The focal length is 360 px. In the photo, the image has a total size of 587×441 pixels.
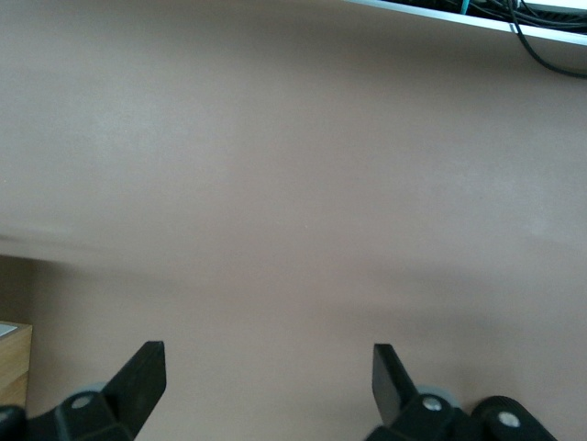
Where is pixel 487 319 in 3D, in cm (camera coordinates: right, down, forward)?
(30.0, 15.2, 55.1)

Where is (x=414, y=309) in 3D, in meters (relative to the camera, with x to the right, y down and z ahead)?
(0.183, 0.135, 0.549)

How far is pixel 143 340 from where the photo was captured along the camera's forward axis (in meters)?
0.550

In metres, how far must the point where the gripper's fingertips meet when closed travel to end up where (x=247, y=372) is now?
0.435

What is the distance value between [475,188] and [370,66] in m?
0.241

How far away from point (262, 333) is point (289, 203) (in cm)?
20.6

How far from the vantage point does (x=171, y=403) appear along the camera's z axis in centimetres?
55.9

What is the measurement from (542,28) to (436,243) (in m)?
0.354

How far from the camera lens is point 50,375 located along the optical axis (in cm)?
55.4

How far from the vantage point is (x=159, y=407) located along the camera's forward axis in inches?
22.01

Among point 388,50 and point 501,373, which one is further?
point 501,373

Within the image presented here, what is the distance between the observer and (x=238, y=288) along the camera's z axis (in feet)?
1.786

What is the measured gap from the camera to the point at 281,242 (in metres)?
0.539

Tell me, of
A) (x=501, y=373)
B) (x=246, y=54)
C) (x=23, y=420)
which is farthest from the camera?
(x=501, y=373)

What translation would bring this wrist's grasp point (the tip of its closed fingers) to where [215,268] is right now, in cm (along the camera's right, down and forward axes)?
(-11.2, 1.1, 37.8)

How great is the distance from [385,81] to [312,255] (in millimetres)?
280

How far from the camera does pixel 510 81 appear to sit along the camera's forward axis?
52.1cm

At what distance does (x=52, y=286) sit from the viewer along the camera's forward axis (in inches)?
21.33

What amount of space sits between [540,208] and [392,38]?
0.341m

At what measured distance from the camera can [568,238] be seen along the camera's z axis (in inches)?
21.32

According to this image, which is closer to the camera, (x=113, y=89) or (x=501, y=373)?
(x=113, y=89)

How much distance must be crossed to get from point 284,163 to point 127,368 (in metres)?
0.429

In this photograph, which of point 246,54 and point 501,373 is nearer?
point 246,54

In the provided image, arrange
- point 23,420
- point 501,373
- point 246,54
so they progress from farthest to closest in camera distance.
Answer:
point 501,373 > point 246,54 > point 23,420

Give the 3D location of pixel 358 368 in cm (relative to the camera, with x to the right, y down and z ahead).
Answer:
(9.8, 23.1, 55.6)

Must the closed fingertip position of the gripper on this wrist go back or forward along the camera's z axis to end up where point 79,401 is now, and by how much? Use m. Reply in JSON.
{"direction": "back", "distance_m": 0.060}

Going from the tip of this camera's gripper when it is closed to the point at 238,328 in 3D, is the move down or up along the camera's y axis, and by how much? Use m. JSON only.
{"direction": "down", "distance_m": 0.105}
